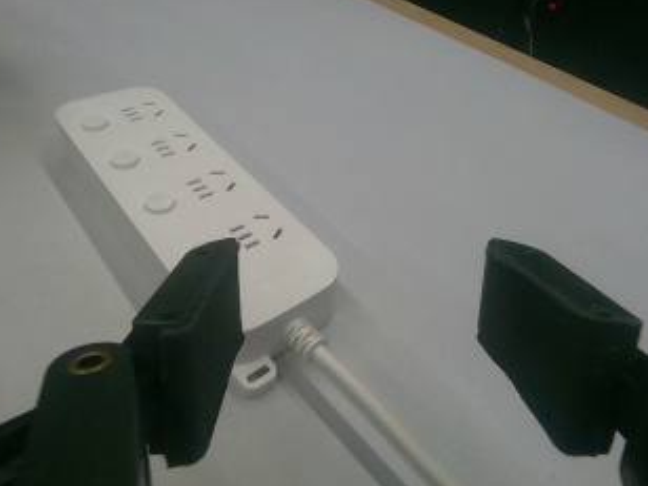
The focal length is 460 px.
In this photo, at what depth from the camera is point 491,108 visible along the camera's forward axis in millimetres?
410

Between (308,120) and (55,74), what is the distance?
0.681ft

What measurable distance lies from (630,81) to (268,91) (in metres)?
1.497

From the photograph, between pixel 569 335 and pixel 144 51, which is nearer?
pixel 569 335

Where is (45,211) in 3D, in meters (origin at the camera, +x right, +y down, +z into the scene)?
(-0.157, -0.018, 0.252)

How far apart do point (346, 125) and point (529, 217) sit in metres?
0.150

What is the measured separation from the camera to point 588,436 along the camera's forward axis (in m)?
0.076

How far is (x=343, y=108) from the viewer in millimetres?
377

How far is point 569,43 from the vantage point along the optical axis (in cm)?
165.5

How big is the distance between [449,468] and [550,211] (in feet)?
0.656

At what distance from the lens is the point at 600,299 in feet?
0.250

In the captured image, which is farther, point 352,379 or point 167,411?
point 352,379

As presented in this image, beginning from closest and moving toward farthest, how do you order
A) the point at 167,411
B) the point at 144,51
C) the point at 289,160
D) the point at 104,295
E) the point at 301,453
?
1. the point at 167,411
2. the point at 301,453
3. the point at 104,295
4. the point at 289,160
5. the point at 144,51

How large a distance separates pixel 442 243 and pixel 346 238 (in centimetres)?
5.9

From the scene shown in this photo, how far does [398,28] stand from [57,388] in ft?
1.803

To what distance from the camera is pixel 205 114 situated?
1.130 ft

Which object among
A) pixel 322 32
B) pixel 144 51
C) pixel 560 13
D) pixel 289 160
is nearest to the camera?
pixel 289 160

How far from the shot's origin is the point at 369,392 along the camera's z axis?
0.186 meters

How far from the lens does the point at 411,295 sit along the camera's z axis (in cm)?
24.5

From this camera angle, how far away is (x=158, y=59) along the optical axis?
1.302 ft

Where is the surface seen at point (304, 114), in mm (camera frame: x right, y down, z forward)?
(-16, -102, 362)

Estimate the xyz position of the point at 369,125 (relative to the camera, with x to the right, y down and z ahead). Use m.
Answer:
(0.035, -0.093, 0.363)
